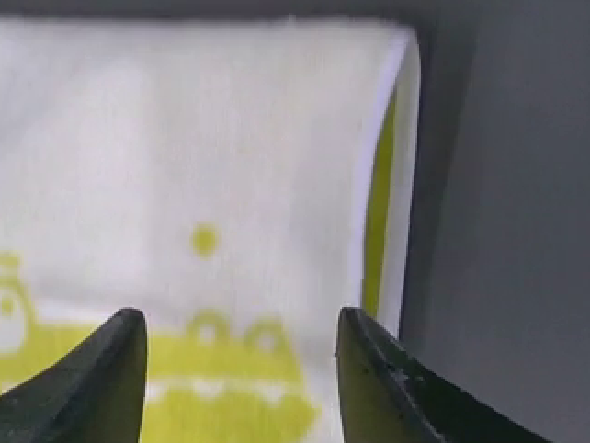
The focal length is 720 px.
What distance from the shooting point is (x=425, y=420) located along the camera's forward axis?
0.294 ft

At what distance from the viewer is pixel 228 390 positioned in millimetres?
226

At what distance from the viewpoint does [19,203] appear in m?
0.233

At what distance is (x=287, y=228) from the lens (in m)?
0.211

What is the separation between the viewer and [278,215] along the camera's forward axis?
0.213 m

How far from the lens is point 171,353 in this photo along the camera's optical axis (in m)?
0.230

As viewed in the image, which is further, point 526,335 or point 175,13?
point 175,13

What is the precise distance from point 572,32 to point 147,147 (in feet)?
0.420

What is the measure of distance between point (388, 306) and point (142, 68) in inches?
4.18

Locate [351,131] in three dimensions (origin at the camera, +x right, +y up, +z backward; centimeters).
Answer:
(1.6, 2.5, -20.5)

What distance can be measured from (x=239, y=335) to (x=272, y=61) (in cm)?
8.3

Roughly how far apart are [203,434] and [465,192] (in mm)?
113

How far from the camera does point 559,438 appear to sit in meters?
0.206

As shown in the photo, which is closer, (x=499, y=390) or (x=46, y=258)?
(x=499, y=390)

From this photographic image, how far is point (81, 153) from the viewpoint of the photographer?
0.764 ft

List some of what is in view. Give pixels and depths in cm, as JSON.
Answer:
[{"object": "towel", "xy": [78, 186], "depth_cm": 23.1}]

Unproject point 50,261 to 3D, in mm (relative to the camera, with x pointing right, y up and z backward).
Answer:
(-81, -13, -233)

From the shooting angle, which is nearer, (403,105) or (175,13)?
(403,105)
